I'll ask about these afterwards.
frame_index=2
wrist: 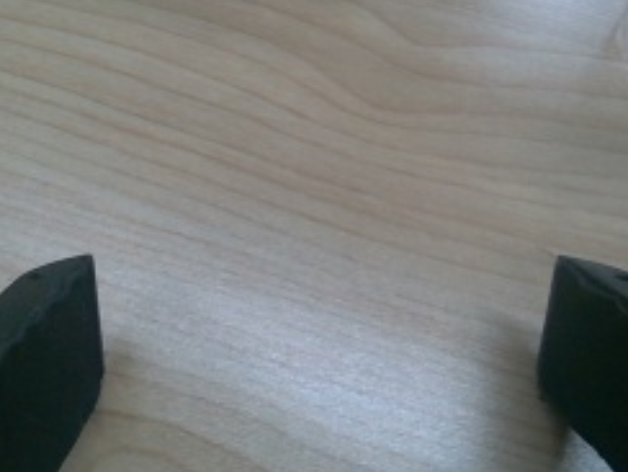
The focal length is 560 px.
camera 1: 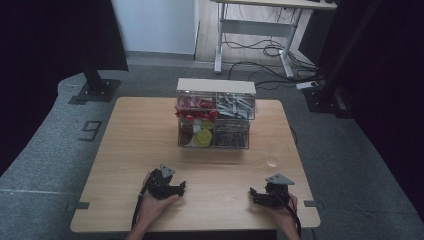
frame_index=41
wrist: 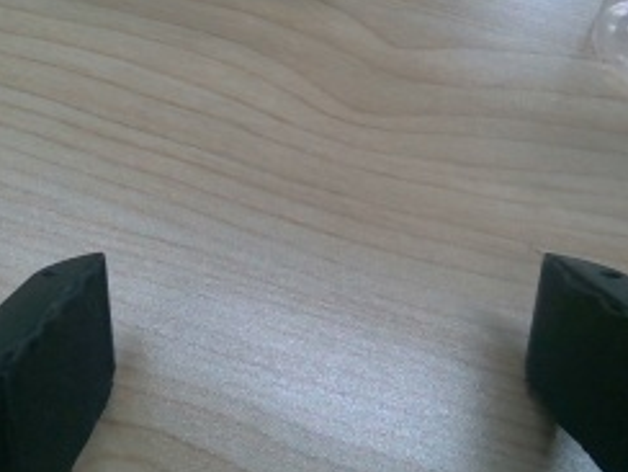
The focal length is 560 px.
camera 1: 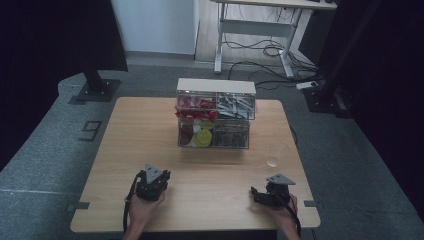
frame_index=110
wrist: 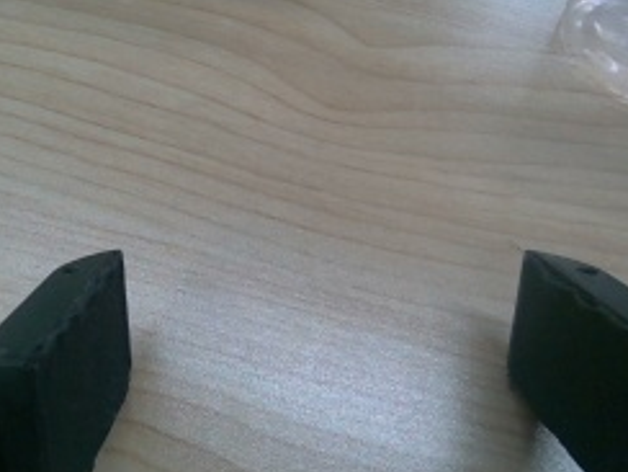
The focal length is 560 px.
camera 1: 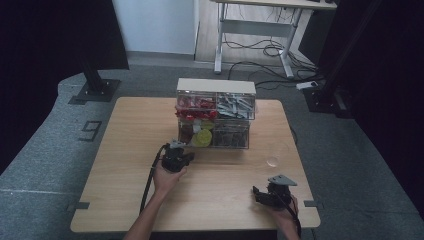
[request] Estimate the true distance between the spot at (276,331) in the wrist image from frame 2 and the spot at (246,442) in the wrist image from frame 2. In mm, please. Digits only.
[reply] 21
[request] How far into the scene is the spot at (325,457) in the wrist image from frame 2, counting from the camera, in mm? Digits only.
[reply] 95
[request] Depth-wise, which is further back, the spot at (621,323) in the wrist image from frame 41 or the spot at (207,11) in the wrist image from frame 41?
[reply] spot at (207,11) in the wrist image from frame 41
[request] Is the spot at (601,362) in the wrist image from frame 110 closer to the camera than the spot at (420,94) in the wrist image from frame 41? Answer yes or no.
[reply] Yes.
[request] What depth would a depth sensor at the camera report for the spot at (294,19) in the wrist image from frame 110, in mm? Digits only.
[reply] 156
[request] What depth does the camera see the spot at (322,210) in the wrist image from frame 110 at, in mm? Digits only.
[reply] 123
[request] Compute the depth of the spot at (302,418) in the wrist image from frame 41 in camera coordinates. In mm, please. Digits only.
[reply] 99
